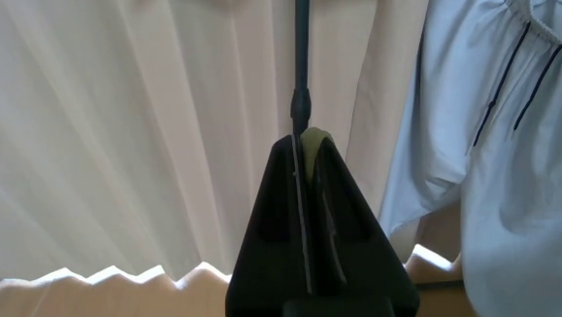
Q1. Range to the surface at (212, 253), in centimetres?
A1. I'd say 106.8 cm.

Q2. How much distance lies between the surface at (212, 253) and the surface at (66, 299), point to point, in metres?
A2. That's roughly 0.559 m.

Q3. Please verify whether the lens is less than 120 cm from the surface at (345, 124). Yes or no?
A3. yes

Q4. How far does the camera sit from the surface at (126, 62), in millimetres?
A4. The depth is 646 mm.

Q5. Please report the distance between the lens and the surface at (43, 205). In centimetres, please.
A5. Maybe 88.3 cm.

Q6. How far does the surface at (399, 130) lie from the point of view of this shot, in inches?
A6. 27.3 in.

